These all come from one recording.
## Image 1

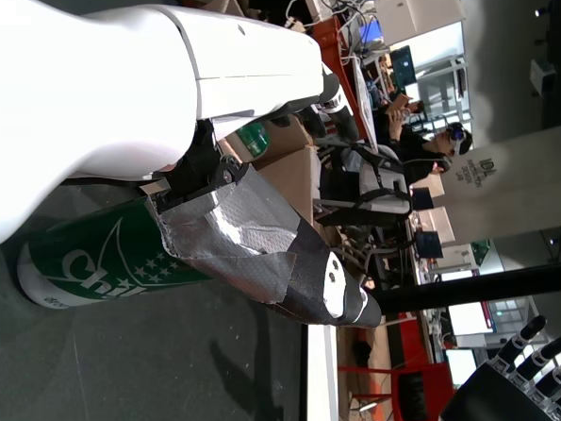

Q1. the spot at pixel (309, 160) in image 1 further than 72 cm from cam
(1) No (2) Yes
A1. 1

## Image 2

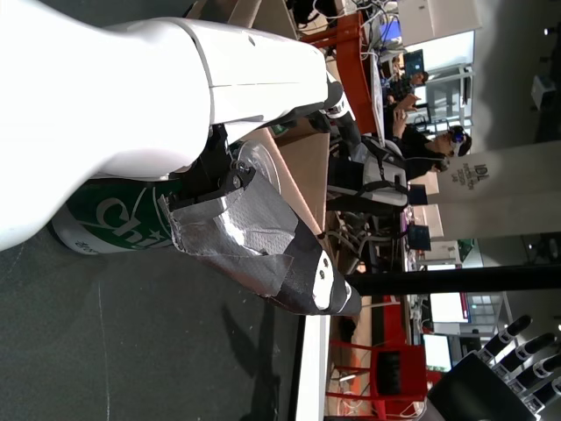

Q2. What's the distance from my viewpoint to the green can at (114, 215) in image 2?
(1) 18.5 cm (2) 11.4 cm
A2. 1

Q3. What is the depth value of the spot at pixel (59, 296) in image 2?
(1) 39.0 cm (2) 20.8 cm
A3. 2

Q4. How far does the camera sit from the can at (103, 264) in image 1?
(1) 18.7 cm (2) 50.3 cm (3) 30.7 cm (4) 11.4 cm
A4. 1

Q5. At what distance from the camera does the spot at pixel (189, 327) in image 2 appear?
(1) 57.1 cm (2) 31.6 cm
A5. 2

